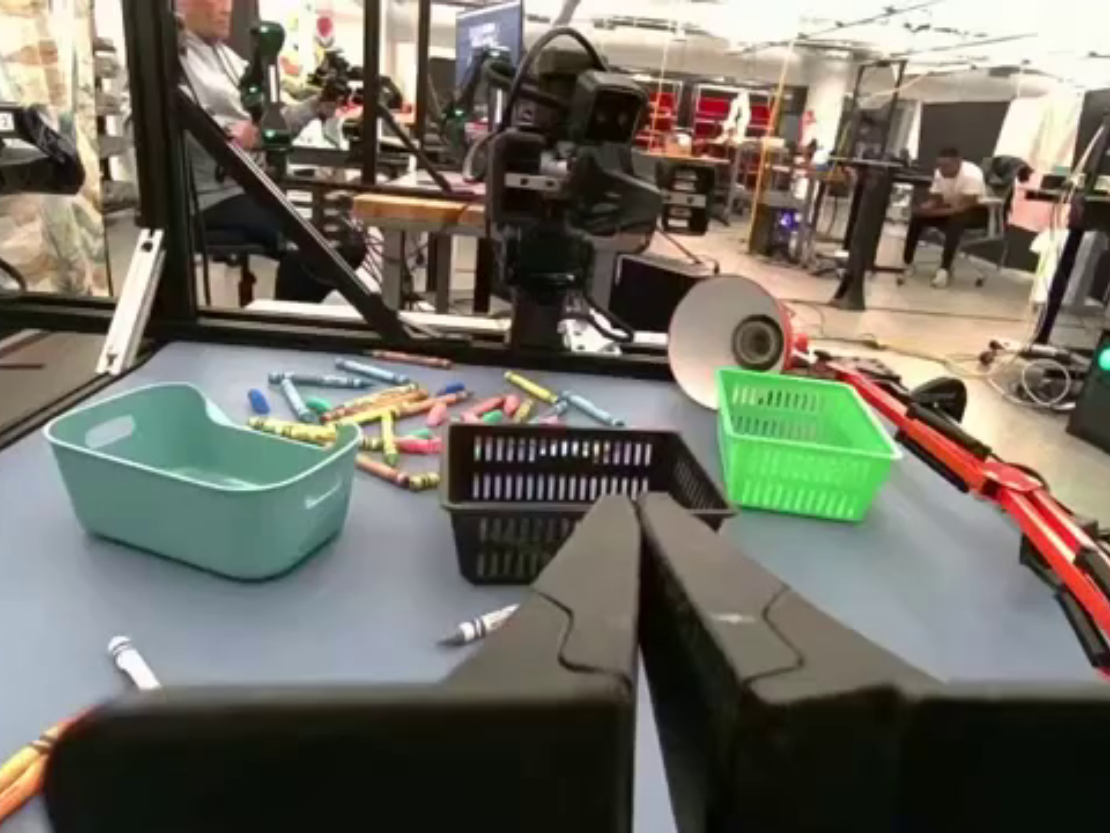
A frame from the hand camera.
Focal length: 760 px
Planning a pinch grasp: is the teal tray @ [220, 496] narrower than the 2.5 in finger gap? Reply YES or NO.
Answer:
NO.
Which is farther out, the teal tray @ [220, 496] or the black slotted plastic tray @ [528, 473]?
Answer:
The black slotted plastic tray.
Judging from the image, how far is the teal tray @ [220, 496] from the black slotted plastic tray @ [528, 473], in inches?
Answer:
7.1 in.
